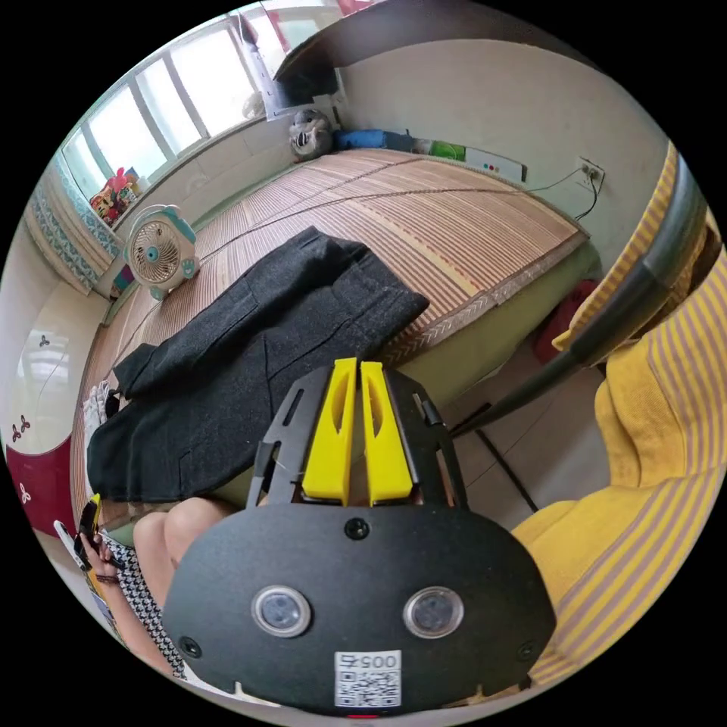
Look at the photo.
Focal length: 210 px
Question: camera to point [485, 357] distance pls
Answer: 14.7 inches.

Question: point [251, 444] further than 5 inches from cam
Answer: Yes.

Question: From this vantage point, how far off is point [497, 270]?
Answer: 14.4 inches.

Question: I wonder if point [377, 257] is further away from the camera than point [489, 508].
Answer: No.

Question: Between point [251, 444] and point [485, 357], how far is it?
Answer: 17.9 inches.

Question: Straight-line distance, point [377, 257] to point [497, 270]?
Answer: 9.9 inches.

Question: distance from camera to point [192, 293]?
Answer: 23.3 inches.

